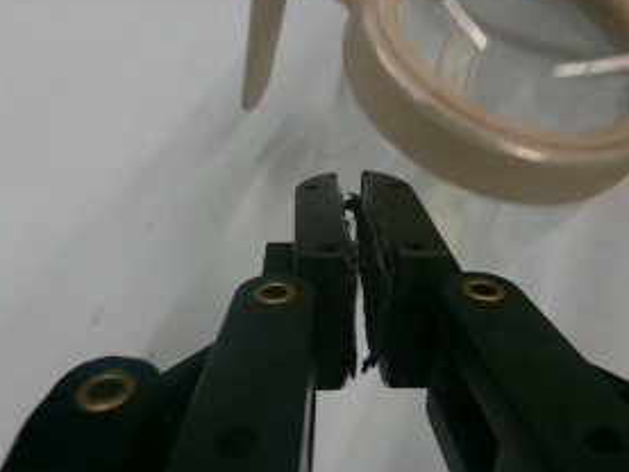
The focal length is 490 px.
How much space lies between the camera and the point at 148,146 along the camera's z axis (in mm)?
194

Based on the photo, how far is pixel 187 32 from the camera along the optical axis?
22.3 cm

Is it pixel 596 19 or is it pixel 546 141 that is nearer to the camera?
pixel 546 141

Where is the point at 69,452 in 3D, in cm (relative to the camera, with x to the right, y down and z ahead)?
(-2.6, 2.3, 5.2)

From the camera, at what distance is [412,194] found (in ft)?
0.339

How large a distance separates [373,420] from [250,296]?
105mm

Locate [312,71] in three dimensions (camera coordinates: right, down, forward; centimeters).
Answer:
(-0.1, -7.5, 22.3)

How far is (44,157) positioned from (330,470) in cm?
15.2

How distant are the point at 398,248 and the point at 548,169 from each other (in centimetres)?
4.1

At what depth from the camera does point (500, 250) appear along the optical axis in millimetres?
195

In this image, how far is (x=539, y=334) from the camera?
0.065 meters

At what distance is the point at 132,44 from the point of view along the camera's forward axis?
0.215 m

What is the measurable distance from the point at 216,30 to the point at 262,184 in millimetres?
86

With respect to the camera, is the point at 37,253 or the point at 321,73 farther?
the point at 321,73

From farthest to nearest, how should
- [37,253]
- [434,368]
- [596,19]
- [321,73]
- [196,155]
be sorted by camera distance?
[321,73]
[196,155]
[37,253]
[596,19]
[434,368]

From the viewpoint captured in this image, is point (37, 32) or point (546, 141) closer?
point (546, 141)

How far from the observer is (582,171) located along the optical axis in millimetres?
101

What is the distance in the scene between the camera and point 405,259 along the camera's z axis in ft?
0.264

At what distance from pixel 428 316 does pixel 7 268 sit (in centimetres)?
14.8

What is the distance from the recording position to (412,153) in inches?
4.30

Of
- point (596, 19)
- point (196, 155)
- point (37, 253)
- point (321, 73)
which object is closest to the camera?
point (596, 19)

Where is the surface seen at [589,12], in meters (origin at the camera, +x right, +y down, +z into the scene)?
(0.075, -0.061, 0.132)

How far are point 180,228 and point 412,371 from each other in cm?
11.9
